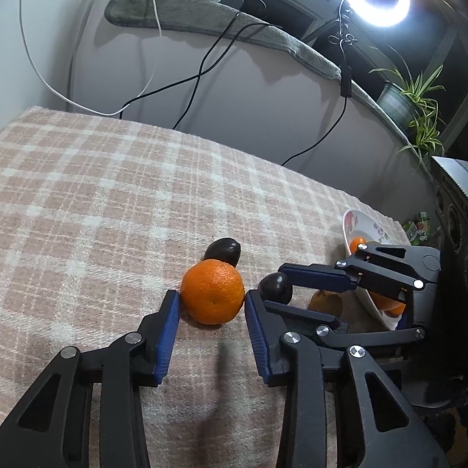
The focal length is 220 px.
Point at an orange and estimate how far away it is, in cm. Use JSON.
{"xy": [212, 289], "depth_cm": 11.0}
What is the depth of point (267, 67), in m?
0.296
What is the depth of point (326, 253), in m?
0.218
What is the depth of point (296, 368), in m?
0.061
